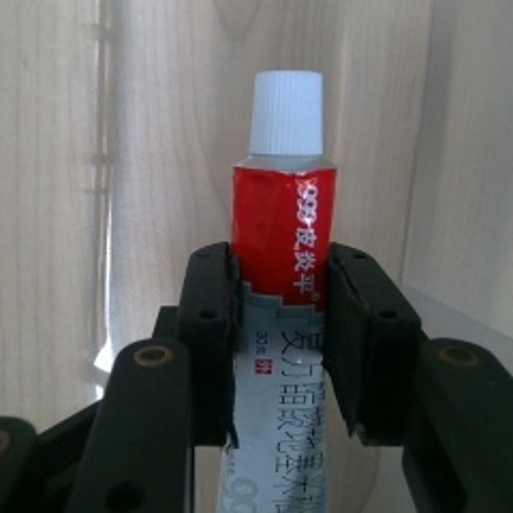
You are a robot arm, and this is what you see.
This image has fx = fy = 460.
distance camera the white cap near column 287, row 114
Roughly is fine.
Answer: approximately 9 cm
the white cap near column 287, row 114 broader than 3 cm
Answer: no
